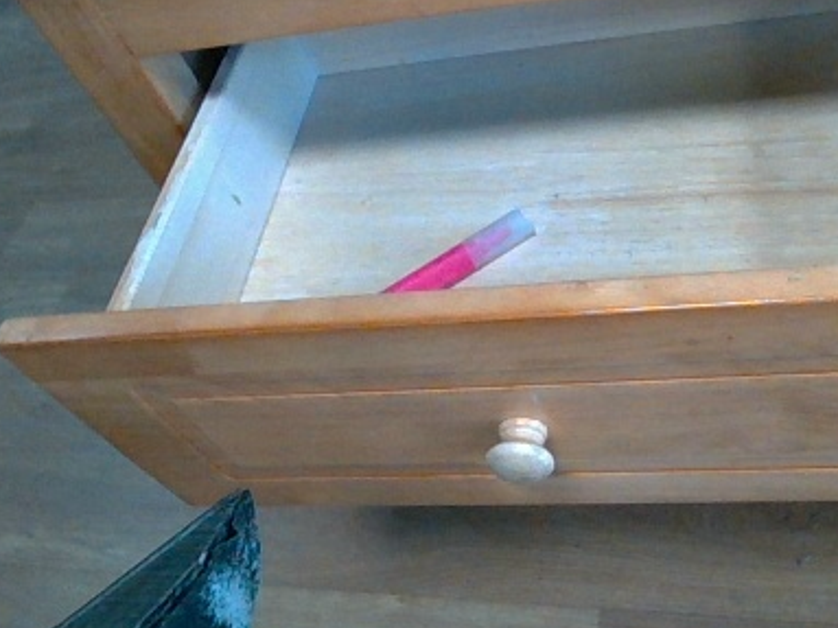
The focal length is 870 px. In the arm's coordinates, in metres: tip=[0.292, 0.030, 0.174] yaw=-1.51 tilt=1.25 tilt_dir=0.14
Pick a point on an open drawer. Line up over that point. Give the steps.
Open drawer: at (569, 386)
Going straight down, the gripper lands: below the image
Offset right in the image ≈ -0.028 m
Offset up in the image ≈ 0.132 m
Image right, in the arm's axes = (cos(yaw), sin(yaw)) = (cos(-1.51), sin(-1.51)) = (0.061, -0.998)
Image up, in the arm's axes = (-sin(yaw), cos(yaw)) = (0.998, 0.061)
Move = offset right × image right + offset up × image up = -0.028 × (0.061, -0.998) + 0.132 × (0.998, 0.061) = (0.130, 0.036) m
Goal = tip + move = (0.292, 0.030) + (0.130, 0.036) = (0.422, 0.066) m
Length of the move = √(0.130² + 0.036²) = 0.135 m
Lined up to begin with (within 0.02 m)? 0.135 ≥ 0.02, so no
